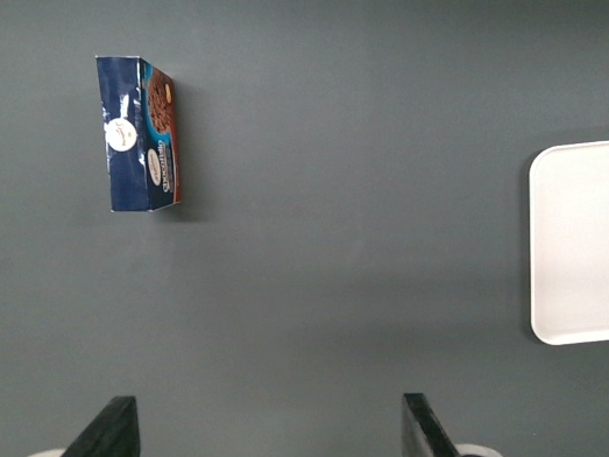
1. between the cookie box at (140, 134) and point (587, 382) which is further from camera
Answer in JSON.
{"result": "point (587, 382)"}
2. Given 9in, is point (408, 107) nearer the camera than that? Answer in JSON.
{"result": false}
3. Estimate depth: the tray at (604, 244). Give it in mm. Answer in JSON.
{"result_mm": 592}
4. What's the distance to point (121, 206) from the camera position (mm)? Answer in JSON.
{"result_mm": 468}
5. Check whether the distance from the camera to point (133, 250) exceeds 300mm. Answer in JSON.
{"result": true}
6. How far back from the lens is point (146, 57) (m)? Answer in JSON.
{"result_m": 0.561}
